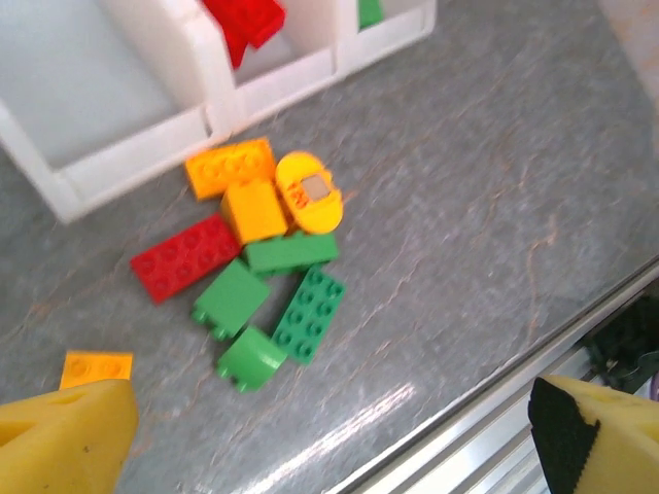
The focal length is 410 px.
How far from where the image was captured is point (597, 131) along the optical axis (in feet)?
1.662

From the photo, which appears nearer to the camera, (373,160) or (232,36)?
(232,36)

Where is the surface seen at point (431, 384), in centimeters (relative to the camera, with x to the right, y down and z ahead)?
(8.7, 11.0, 32.6)

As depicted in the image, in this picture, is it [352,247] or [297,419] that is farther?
[352,247]

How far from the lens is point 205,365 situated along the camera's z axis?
0.266m

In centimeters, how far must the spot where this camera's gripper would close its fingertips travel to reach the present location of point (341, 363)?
21.5

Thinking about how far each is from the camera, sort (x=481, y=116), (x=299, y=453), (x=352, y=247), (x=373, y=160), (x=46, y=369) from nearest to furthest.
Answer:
(x=46, y=369), (x=299, y=453), (x=352, y=247), (x=373, y=160), (x=481, y=116)

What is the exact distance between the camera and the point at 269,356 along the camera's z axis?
25.3 cm

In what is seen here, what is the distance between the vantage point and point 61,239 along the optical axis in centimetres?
25.3

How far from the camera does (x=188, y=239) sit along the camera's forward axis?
0.265 m

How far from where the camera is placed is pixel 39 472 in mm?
67

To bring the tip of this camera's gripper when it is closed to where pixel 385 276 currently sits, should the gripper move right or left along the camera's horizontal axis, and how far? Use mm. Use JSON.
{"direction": "right", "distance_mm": 49}

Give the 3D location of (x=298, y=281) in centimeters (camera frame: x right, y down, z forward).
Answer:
(-1.9, 2.4, 29.6)

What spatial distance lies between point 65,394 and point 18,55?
11.35 inches

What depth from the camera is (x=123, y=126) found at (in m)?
0.284

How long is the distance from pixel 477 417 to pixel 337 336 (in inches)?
5.61

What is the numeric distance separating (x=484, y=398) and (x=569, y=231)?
21.8cm

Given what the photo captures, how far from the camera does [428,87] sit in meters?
0.411

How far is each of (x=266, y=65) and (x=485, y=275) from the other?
0.887ft

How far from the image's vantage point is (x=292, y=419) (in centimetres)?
27.8

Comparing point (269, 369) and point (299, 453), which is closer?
point (269, 369)

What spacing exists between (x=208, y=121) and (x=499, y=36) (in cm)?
39.7

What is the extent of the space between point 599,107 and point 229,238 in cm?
52.0

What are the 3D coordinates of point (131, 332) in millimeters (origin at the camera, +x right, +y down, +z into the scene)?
(-122, 54, 254)

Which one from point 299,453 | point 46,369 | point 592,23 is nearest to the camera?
point 46,369

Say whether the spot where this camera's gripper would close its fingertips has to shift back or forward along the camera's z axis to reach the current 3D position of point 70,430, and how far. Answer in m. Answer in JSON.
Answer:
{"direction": "back", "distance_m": 0.019}

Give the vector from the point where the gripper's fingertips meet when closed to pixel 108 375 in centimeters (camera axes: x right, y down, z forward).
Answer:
(-11.4, 3.2, 11.6)
